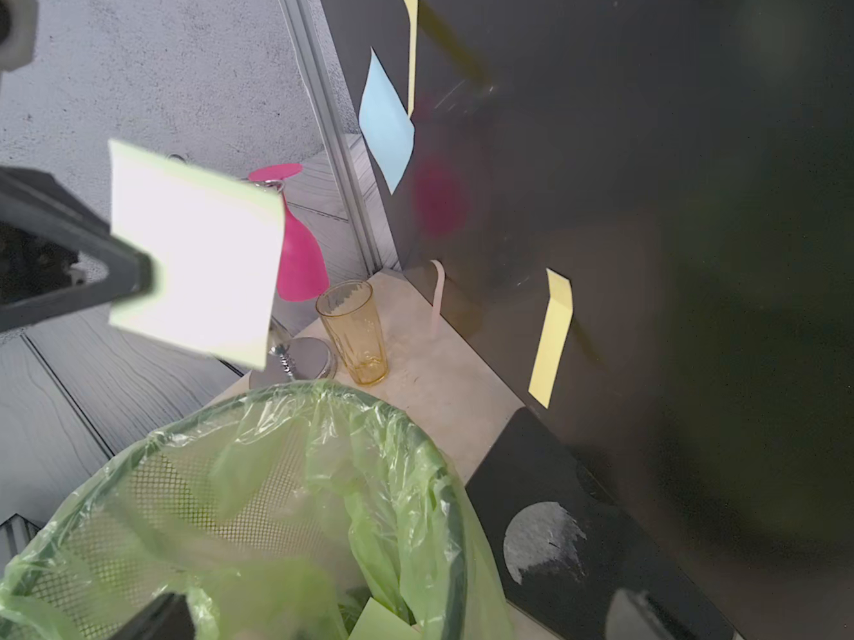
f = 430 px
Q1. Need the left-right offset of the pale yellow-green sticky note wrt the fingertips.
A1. left: 91 millimeters

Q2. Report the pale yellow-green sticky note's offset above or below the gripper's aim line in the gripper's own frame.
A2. up: 37 millimeters

